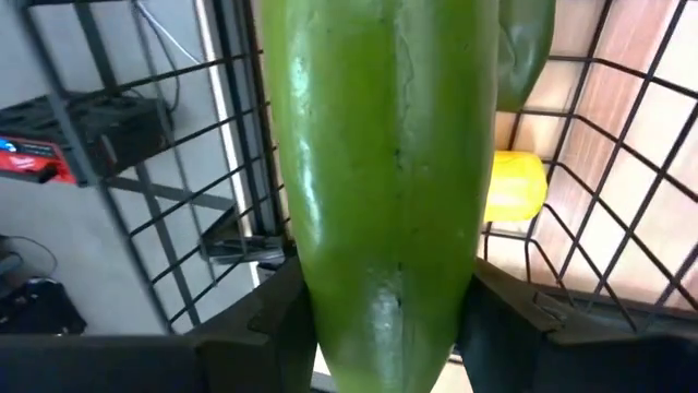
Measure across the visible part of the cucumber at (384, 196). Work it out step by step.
True size ~ 4.2 cm
Edge pixels: (288, 196), (485, 196)
Size in pixels = 485 - 288 = 197 px
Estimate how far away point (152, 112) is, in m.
1.213
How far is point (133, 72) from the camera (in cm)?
124.4
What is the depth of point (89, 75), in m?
1.308
